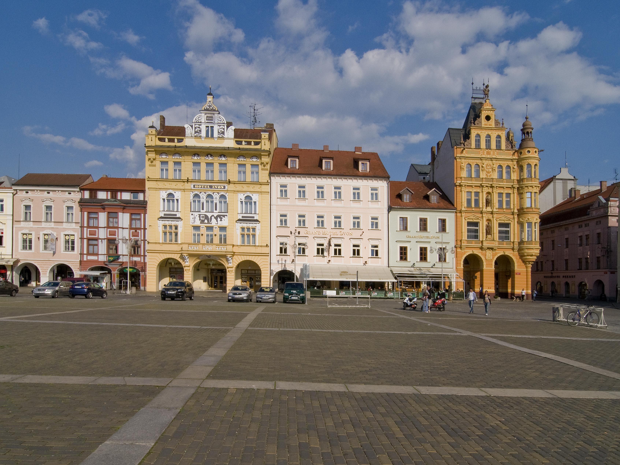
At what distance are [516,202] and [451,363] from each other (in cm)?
4999

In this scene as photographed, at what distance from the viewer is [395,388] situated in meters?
8.85

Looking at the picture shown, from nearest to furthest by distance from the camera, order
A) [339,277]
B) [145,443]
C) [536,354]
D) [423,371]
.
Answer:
[145,443] → [423,371] → [536,354] → [339,277]

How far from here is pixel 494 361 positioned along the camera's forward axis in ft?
39.8

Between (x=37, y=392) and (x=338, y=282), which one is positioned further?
(x=338, y=282)

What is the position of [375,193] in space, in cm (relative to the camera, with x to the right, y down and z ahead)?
(757, -452, 5498)

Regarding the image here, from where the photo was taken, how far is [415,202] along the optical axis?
56.2 m

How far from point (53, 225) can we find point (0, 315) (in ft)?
129

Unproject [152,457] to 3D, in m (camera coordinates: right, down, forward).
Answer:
(-1.74, 2.50, 5.34)

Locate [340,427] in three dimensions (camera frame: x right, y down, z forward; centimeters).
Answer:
(42, 269, 658)

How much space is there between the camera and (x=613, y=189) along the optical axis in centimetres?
6093

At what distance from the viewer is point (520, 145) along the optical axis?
56.8m

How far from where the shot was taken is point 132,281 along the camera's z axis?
56.2 meters

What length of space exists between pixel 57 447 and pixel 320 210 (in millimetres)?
49097

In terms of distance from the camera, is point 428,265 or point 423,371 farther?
point 428,265

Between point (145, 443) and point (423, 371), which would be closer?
point (145, 443)

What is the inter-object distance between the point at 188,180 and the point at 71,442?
5048 centimetres

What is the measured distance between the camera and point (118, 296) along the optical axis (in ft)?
150

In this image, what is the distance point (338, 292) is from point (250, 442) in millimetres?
44028

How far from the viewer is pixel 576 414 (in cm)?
755

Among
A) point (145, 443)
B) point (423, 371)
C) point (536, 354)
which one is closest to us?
point (145, 443)

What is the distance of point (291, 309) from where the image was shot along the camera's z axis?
30.4 meters

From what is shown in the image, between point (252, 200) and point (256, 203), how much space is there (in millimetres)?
648
